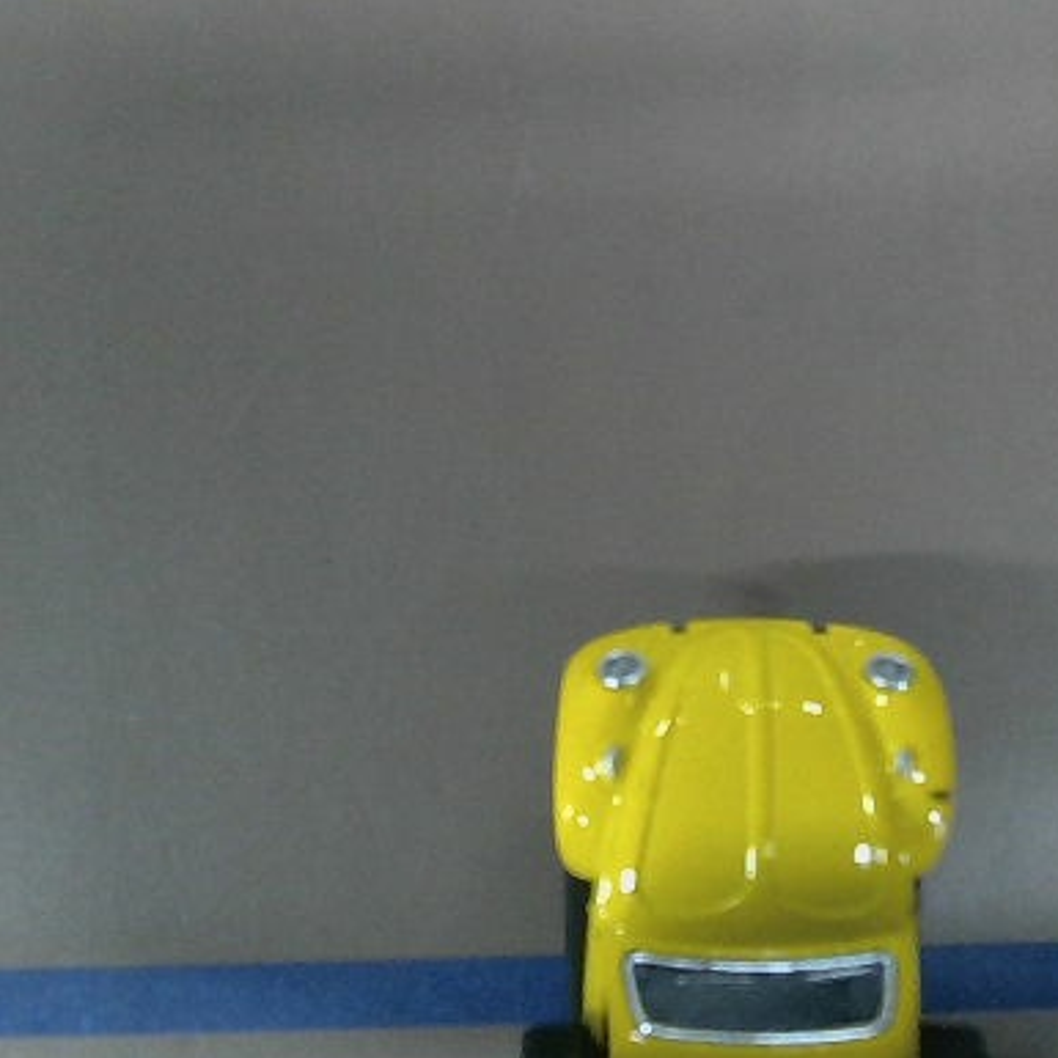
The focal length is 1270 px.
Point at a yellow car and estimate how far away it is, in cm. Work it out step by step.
Pixel: (751, 768)
Edges: (583, 954), (916, 954)
Size in the image = 916 − 583 = 333 px
Actual size ≈ 3.8 cm
Depth = focal length × actual size ÷ size in the image = 1270 × 3.8 ÷ 333 = 14.5 cm
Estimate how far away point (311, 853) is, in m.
0.188
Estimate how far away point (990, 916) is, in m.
0.190
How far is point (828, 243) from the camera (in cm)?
18.7
